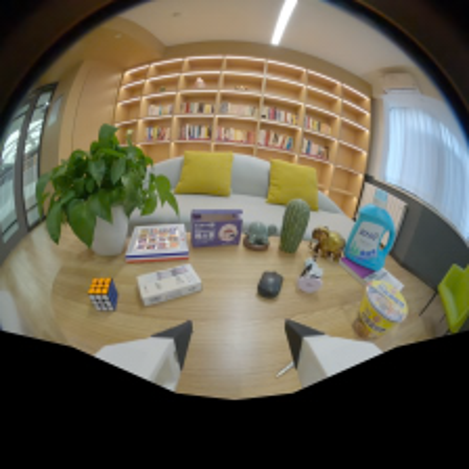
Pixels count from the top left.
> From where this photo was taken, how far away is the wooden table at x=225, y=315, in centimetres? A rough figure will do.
36 centimetres
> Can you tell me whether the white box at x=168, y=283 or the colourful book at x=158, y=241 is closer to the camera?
the white box
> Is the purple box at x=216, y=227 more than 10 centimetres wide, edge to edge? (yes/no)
yes
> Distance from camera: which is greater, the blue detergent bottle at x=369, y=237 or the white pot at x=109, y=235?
the blue detergent bottle
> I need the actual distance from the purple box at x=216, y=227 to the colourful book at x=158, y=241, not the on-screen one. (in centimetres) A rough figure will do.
19 centimetres
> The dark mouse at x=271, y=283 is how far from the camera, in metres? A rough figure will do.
0.42 metres
